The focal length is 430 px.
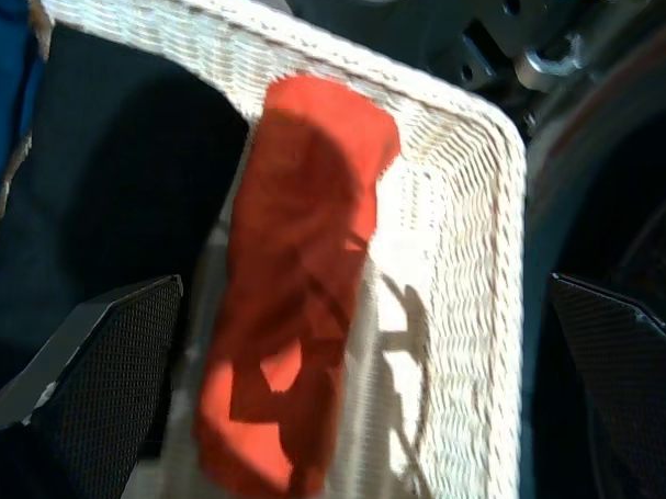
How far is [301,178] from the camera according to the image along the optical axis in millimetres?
251

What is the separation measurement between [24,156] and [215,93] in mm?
120

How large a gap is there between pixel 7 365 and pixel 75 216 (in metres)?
0.083

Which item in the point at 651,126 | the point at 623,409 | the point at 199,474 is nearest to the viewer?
the point at 623,409

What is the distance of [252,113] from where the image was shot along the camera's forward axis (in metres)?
0.283

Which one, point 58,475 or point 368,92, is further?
point 368,92

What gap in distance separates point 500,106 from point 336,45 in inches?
4.13

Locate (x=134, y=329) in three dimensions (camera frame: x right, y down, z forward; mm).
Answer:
(-40, 16, 86)

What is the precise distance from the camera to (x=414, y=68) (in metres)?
0.274

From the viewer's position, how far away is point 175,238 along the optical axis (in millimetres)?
249

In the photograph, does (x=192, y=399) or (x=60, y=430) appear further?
(x=192, y=399)

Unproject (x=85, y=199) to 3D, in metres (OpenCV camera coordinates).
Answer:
(-0.134, -0.027, 0.229)

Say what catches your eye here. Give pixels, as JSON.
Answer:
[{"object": "red cloth", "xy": [296, 294]}]

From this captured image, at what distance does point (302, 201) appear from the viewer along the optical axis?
25.0 centimetres

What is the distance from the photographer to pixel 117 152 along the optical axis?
237mm

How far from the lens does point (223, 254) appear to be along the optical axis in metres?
0.276

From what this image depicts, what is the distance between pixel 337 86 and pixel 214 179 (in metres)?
0.094

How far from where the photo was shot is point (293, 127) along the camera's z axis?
0.250 m
